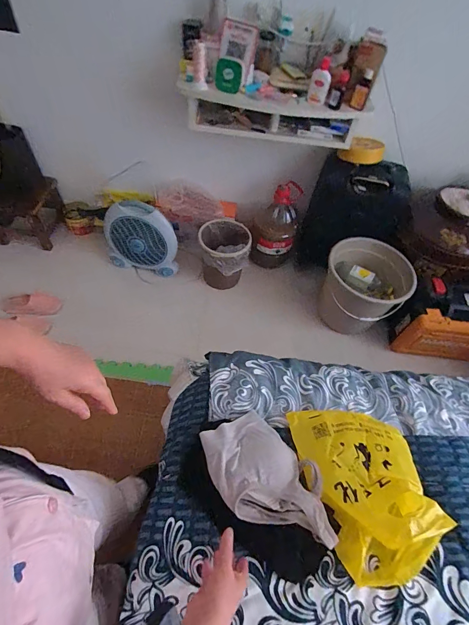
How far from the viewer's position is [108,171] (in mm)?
1684

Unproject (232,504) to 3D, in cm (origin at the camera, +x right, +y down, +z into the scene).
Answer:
(-0.3, 33.2, 55.6)

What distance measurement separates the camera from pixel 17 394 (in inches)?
44.28

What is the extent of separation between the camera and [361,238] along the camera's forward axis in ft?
4.863

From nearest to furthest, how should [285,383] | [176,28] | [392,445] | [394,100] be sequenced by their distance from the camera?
1. [392,445]
2. [285,383]
3. [176,28]
4. [394,100]

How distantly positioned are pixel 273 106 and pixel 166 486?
48.07 inches

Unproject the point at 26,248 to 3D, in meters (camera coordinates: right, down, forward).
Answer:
(-1.241, -0.382, 1.924)

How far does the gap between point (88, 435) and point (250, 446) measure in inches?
33.37

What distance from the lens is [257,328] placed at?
5.895 ft

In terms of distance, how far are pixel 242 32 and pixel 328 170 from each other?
639 millimetres

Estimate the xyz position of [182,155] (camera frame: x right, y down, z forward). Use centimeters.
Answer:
(-23.4, -70.2, 144.3)

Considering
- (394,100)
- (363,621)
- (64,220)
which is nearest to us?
(363,621)

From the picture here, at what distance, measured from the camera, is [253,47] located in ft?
3.569

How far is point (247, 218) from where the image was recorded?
1.691m

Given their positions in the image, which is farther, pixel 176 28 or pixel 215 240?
pixel 215 240

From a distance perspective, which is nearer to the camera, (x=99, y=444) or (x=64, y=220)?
(x=99, y=444)

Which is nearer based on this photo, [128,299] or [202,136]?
[202,136]

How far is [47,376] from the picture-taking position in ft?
1.233

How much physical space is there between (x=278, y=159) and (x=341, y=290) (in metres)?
0.682

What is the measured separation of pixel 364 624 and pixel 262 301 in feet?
4.562

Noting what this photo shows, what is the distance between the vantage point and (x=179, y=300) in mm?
1864

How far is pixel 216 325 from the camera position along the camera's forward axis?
183.3 cm

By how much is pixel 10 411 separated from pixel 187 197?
121.2cm
